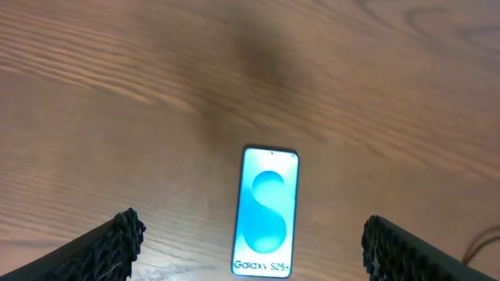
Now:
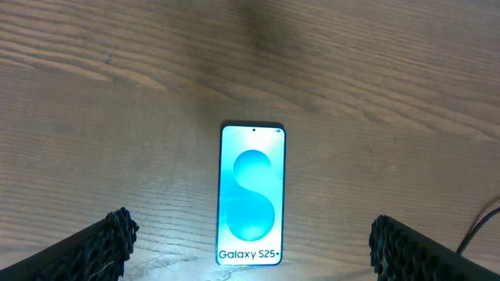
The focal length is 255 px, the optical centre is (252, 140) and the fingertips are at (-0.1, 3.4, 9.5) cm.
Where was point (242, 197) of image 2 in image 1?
[258, 212]
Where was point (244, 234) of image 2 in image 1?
[258, 246]
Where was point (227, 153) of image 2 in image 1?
[248, 172]
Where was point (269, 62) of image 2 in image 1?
[287, 98]
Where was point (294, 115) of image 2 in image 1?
[306, 144]
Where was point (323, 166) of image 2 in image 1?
[329, 190]
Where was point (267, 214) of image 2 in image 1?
[280, 229]
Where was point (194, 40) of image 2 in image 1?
[228, 76]
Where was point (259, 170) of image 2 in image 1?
[275, 189]
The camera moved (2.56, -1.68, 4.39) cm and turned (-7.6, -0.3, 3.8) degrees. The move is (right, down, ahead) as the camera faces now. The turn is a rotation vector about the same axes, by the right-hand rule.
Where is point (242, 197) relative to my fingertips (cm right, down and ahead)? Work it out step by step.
Match in image 1: (258, 212)
Lens distortion: small
Corrected for the turn = (258, 212) rotated by (7.6, 0.3, -3.8) degrees = (263, 176)
Shift in x = 263 - 242 = 21 px
Pixels from centre = 263 - 252 = 11 px
Depth = (focal length * move right - pixels from centre * move ahead) / shift = (255 * 2.56 - 11 * 4.39) / 21 = (652.8 - 48.29) / 21 = 604.51 / 21 = 28.8 cm
Right of the camera = (x - centre x) * depth / focal length = (242 - 252) * 28.8 / 255 = -1.1 cm
Down from the camera = (y - centre y) * depth / focal length = (197 - 140) * 28.8 / 255 = 6.4 cm
From the fingertips = (right, down, depth) - fingertips = (-1.1, 6.4, 28.8) - (-0.1, 3.4, 9.5) = (-1.0, 3.0, 19.3) cm
Between the fingers? no
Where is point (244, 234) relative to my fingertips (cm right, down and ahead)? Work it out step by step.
Match in image 1: (258, 246)
Lens distortion: small
Corrected for the turn = (258, 246) rotated by (7.6, 0.3, -3.8) degrees = (265, 208)
Shift in y = 208 - 234 = -26 px
Pixels from centre = 208 - 140 = 68 px
Depth = (focal length * move down - pixels from centre * move ahead) / shift = (255 * (-1.68) - 68 * 4.39) / (-26) = (-428.4 - 298.52) / (-26) = -726.92 / (-26) = 28.0 cm
Right of the camera = (x - centre x) * depth / focal length = (244 - 252) * 28.0 / 255 = -0.9 cm
Down from the camera = (y - centre y) * depth / focal length = (234 - 140) * 28.0 / 255 = 10.3 cm
From the fingertips = (right, down, depth) - fingertips = (-0.9, 10.3, 28.0) - (-0.1, 3.4, 9.5) = (-0.8, 6.9, 18.5) cm
Between the fingers? no
